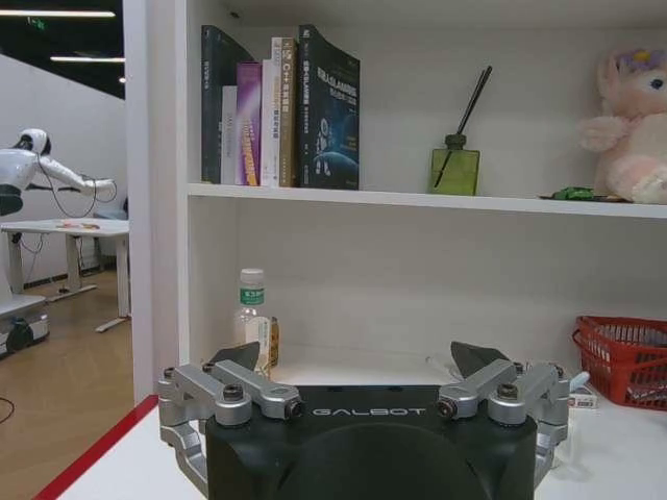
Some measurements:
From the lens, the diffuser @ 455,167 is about 30.0 in away.
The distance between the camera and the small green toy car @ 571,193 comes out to 24.7 in.
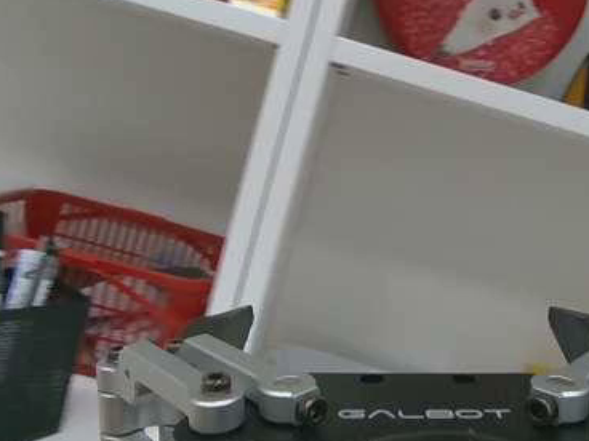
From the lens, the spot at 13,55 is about 27.1 in away.
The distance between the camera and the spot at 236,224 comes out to 18.3 in.
